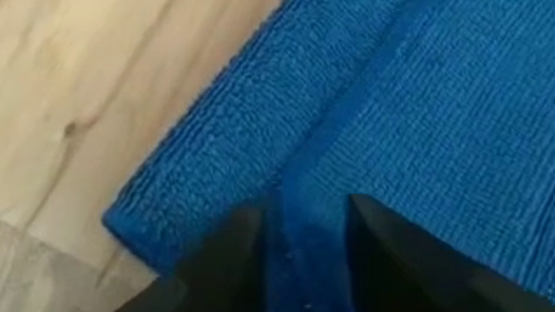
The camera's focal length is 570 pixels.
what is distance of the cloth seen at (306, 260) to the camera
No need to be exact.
0.12m or so.

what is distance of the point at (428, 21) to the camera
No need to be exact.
0.14m or so.

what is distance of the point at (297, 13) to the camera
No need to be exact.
0.14m or so.

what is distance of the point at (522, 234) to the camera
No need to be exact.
0.13m or so.

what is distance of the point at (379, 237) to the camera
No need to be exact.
0.09m or so.

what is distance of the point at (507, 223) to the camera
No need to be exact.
0.13m or so.

